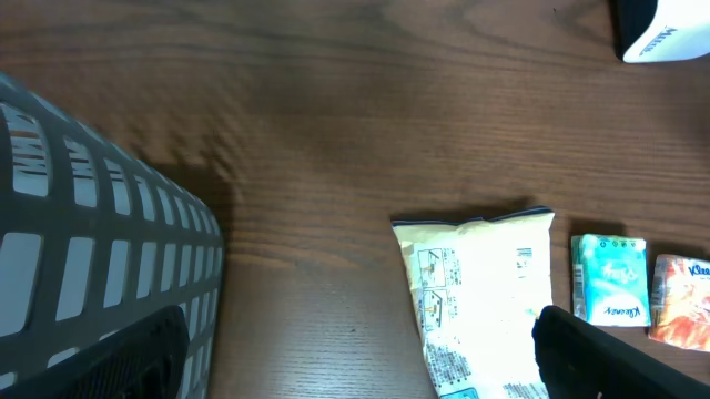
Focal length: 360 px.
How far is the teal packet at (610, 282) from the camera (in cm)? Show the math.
Real span ≈ 7.2 cm
Edge pixels: (609, 236), (612, 325)
Span in pixels = √((612 − 609)² + (325 − 236)²) = 89 px
Depth = focal length × real span ÷ span in pixels = 360 × 7.2 ÷ 89 = 29.1 cm
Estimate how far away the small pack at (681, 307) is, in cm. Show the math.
Real span ≈ 7.2 cm
Edge pixels: (679, 345), (684, 257)
Span in pixels = √((684 − 679)² + (345 − 257)²) = 88 px
Depth = focal length × real span ÷ span in pixels = 360 × 7.2 ÷ 88 = 29.5 cm
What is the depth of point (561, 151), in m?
0.339
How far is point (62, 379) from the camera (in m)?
0.062
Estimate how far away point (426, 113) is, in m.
0.344
